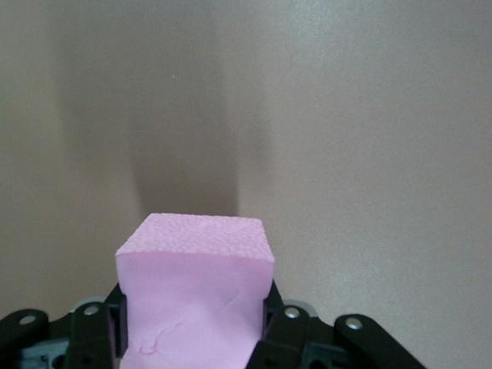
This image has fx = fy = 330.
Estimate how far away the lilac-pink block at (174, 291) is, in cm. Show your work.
Physical size ≈ 5.5 cm
Edges: (122, 291), (268, 291)
Size in pixels = 268 - 122 = 146 px
Depth = focal length * physical size / size in pixels = 330 * 5.5 / 146 = 12.4 cm
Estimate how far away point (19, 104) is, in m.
0.25
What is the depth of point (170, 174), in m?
0.24
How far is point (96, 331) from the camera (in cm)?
10.2
